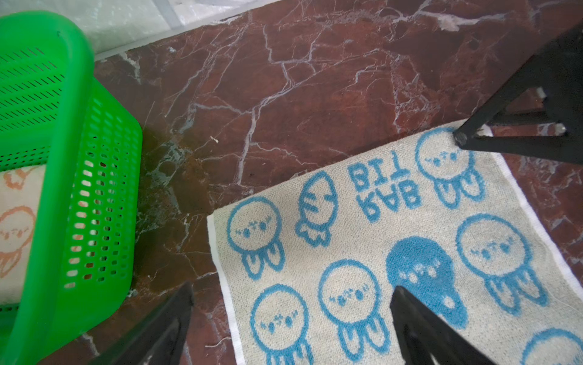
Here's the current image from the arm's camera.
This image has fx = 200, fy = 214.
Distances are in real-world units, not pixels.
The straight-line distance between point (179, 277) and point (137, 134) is 6 inches.
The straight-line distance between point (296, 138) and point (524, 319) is 9 inches.
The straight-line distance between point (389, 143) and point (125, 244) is 10 inches.
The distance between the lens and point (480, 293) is 6 inches.
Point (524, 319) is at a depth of 6 inches.
